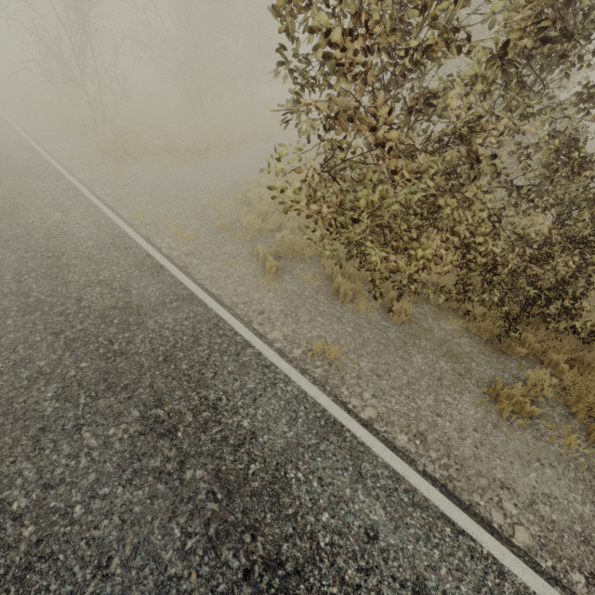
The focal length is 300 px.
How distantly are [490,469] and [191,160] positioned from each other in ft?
47.5

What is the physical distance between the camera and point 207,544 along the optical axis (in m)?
2.78

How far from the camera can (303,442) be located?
12.0 feet

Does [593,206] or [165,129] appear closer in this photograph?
[593,206]

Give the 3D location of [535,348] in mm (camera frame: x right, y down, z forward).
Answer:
(4368, 928, 5449)

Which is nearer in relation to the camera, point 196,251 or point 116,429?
point 116,429

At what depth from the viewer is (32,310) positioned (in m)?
4.84

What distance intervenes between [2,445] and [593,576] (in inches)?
251

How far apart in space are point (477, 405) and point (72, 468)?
5.29 metres

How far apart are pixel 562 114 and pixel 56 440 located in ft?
25.7

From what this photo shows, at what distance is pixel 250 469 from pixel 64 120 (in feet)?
63.8

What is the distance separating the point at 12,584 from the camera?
2.46 metres

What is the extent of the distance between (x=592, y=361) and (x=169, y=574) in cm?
694

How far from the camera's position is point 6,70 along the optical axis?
26438 mm

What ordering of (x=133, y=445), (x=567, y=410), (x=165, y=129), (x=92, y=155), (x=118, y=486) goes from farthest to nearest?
(x=165, y=129)
(x=92, y=155)
(x=567, y=410)
(x=133, y=445)
(x=118, y=486)

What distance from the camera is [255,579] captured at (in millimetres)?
2629

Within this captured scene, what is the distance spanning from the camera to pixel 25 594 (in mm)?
2422

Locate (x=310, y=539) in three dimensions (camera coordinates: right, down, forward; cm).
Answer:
(13, 236, 290)

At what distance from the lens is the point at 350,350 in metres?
5.15

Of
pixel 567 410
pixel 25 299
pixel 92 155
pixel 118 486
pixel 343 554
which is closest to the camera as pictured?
pixel 343 554

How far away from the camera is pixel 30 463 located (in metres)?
3.15

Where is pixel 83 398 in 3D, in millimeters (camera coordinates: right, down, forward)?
(-2712, 1277, 3766)

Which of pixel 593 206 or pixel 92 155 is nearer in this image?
pixel 593 206
